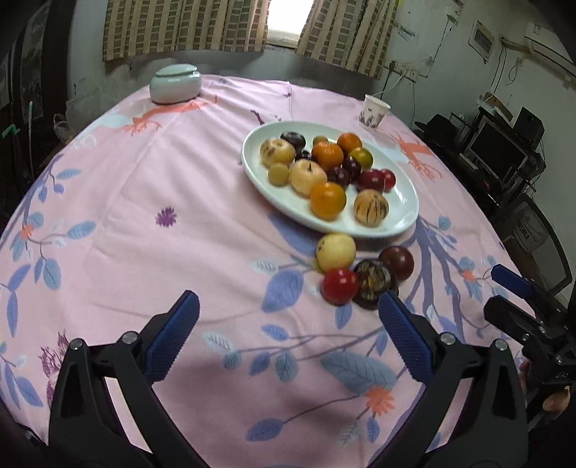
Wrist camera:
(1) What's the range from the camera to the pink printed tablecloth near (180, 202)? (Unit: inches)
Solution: 8.8 inches
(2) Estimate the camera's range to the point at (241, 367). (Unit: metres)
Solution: 0.134 metres
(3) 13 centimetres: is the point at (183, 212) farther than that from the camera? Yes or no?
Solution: yes
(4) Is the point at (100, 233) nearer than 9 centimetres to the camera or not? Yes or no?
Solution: no
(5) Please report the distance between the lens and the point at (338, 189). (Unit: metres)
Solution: 0.230 metres
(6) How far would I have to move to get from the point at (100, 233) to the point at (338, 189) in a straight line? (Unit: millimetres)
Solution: 262 millimetres
